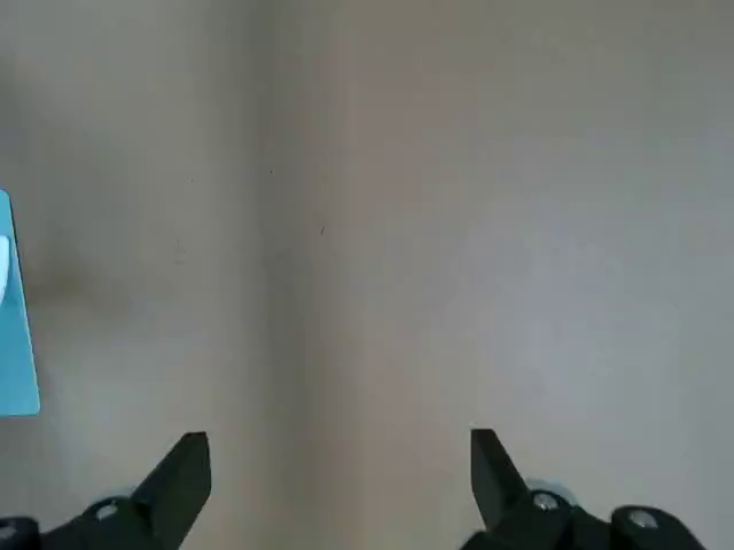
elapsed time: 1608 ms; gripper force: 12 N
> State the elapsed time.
1608 ms
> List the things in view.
Black gripper fingers, a blue flat object, a plain pale surface
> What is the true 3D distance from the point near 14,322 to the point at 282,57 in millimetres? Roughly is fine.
496
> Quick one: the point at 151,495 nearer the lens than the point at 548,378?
yes
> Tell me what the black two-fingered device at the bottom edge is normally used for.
Gripping and picking up objects
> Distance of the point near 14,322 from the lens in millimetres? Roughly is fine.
586
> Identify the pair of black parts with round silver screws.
They are the fingers of a gripper.
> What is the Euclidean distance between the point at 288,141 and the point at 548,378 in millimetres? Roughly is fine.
486
